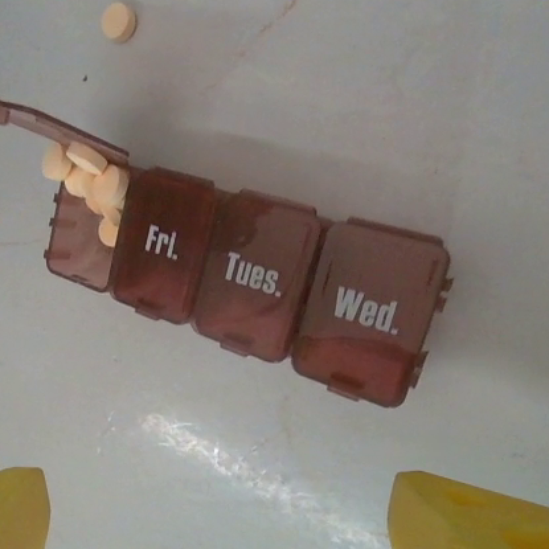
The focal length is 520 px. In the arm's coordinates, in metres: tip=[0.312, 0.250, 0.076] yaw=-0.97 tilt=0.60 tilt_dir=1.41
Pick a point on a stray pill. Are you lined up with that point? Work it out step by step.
Stray pill: at (57, 166)
Going straight down, the gripper lands at: (313, 415)
Gap right in the image ≈ -0.068 m
Gap up in the image ≈ 0.071 m
Image right, in the arm's axes = (cos(yaw), sin(yaw)) = (cos(-0.97), sin(-0.97)) = (0.565, -0.825)
Image up, in the arm's axes = (-sin(yaw), cos(yaw)) = (0.825, 0.565)
Move = gap right × image right + gap up × image up = -0.068 × (0.565, -0.825) + 0.071 × (0.825, 0.565) = (0.020, 0.096) m
Target = tip + move = (0.312, 0.250) + (0.020, 0.096) = (0.332, 0.346) m
Distance to move = √(0.020² + 0.096²) = 0.098 m
Lined up (within 0.02 m)? 0.098 ≥ 0.02, so no
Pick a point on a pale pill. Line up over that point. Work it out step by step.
Pale pill: at (86, 156)
Going straight down, the gripper lands at: (313, 415)
Gap right in the image ≈ -0.053 m
Gap up in the image ≈ 0.071 m
Image right, in the arm's axes = (cos(yaw), sin(yaw)) = (cos(-0.97), sin(-0.97)) = (0.565, -0.825)
Image up, in the arm's axes = (-sin(yaw), cos(yaw)) = (0.825, 0.565)
Move = gap right × image right + gap up × image up = -0.053 × (0.565, -0.825) + 0.071 × (0.825, 0.565) = (0.029, 0.084) m
Target = tip + move = (0.312, 0.250) + (0.029, 0.084) = (0.341, 0.334) m
Distance to move = √(0.029² + 0.084²) = 0.089 m
Lined up to begin with (within 0.02 m)? 0.089 ≥ 0.02, so no
